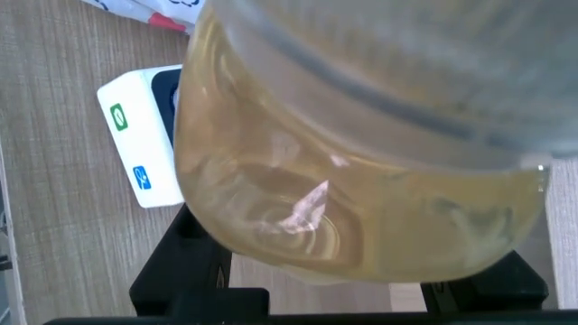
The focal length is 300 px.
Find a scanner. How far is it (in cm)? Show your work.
Location: (135, 144)
Edge pixels: (138, 69), (140, 205)
Apparent span = √((140 - 138)² + (205 - 69)²) = 136 px
Physical span ≈ 9.8 cm
Depth = focal length × physical span / apparent span = 300 × 9.8 / 136 = 21.6 cm
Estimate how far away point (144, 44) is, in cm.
24.4
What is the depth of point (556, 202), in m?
0.25
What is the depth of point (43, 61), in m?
0.19
